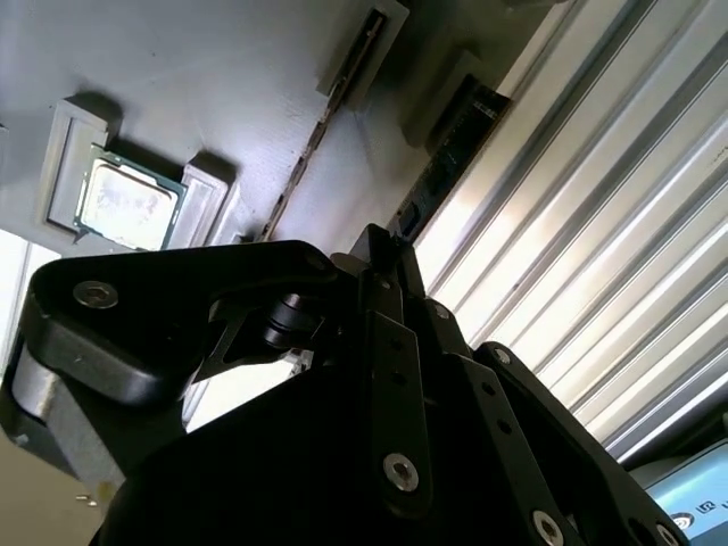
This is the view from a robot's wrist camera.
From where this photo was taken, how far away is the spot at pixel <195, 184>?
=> 177 millimeters
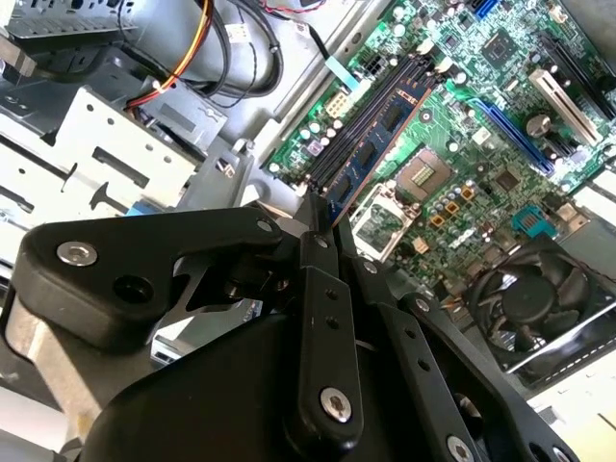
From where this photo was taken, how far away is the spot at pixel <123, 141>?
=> 184 millimeters
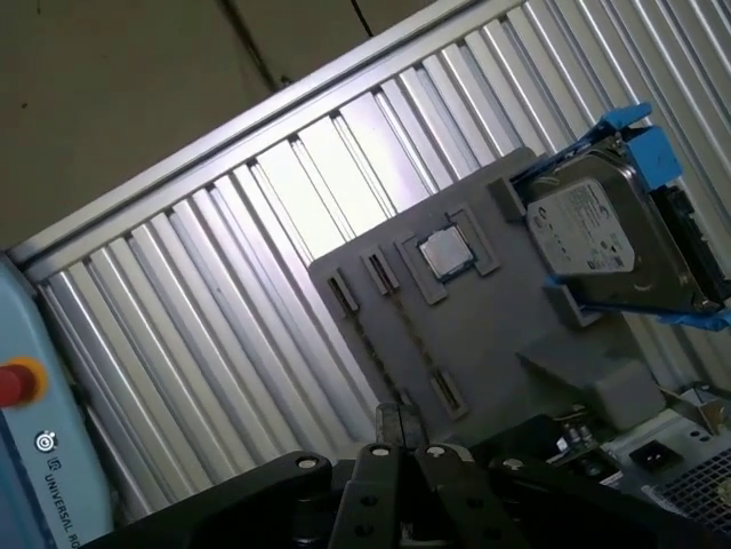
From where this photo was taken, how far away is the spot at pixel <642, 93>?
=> 368 millimeters
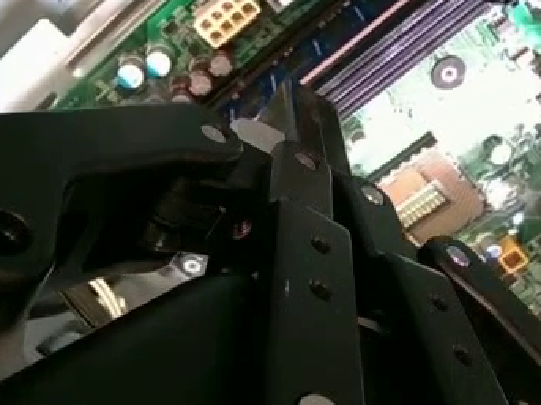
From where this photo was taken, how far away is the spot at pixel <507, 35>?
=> 200 millimeters
